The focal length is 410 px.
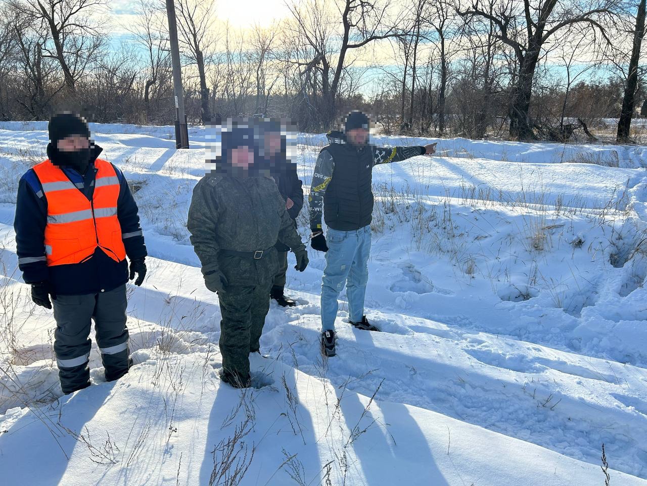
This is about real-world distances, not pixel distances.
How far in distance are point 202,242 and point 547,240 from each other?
4.43 meters

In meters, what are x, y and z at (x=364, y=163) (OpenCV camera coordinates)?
(0.35, -0.69, 3.56)

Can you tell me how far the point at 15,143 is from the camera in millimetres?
13602

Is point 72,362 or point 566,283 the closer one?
point 72,362

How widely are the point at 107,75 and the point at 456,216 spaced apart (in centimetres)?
2835

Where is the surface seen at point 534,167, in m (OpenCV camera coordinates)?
(4.03, -1.45, 7.88)

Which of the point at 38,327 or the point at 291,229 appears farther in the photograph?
the point at 38,327

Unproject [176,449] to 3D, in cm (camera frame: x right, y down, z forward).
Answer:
(-79, 110, 219)

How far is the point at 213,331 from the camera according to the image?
398 centimetres

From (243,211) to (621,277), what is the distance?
4271 mm

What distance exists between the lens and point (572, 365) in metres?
3.36

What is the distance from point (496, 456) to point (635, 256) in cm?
366

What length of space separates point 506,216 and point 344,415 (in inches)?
165

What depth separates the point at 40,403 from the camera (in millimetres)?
2646

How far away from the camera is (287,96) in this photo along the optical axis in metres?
24.4

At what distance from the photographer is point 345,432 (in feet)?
8.06

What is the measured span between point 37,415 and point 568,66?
1870 centimetres

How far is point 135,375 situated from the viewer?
2.82 m

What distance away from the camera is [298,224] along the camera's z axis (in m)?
6.79

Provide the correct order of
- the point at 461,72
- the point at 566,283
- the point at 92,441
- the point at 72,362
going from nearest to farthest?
the point at 92,441 → the point at 72,362 → the point at 566,283 → the point at 461,72

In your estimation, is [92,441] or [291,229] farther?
[291,229]

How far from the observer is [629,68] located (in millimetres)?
14047

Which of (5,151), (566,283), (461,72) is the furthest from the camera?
(461,72)
